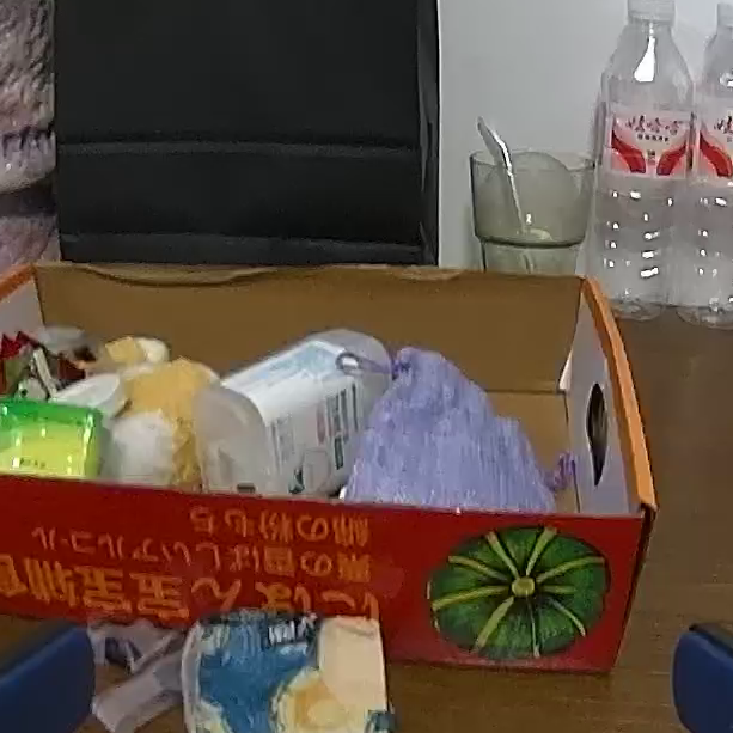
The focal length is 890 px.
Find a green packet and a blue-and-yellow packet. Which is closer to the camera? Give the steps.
Green packet: pixel (41, 445), depth: about 31.7 cm
Blue-and-yellow packet: pixel (288, 684), depth: about 27.4 cm
Depths: 27.4 < 31.7
Closer: blue-and-yellow packet
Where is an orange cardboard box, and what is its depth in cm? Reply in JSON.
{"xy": [191, 572], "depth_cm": 29.1}
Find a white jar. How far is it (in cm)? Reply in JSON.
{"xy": [305, 403], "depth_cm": 35.8}
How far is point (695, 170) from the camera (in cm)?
54.6
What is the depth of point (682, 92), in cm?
52.8
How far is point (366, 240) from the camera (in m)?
0.54
